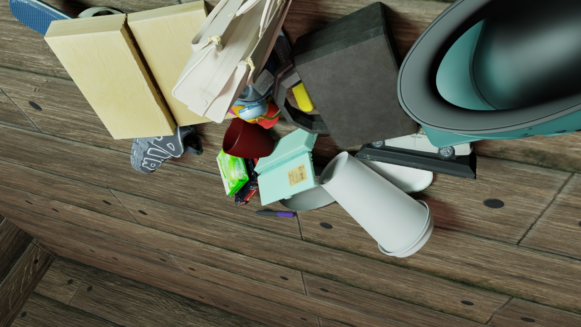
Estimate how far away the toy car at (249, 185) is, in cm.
99.7
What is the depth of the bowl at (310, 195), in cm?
91.1
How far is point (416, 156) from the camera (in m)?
0.656
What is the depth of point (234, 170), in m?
0.936
